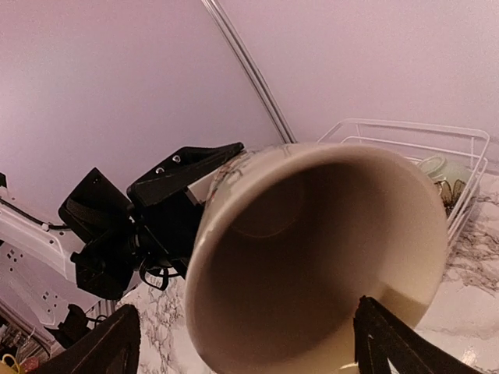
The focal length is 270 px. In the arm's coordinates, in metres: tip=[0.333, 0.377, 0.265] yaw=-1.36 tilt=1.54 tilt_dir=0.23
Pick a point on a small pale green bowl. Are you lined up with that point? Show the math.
Small pale green bowl: at (435, 167)
Where the gripper would land, going straight down: (267, 341)
Gap right in the image ≈ 0.214 m
Gap up in the image ≈ 0.216 m
Image right, in the arm's axes = (cos(yaw), sin(yaw)) = (cos(-1.36), sin(-1.36)) = (0.209, -0.978)
Image up, in the arm's axes = (-sin(yaw), cos(yaw)) = (0.978, 0.209)
Move = gap right × image right + gap up × image up = 0.214 × (0.209, -0.978) + 0.216 × (0.978, 0.209) = (0.256, -0.164) m
New position = tip + move = (0.333, 0.377) + (0.256, -0.164) = (0.589, 0.213) m
Length of the move = √(0.256² + (-0.164)²) = 0.304 m
Lined up (within 0.02 m)? 0.304 ≥ 0.02, so no
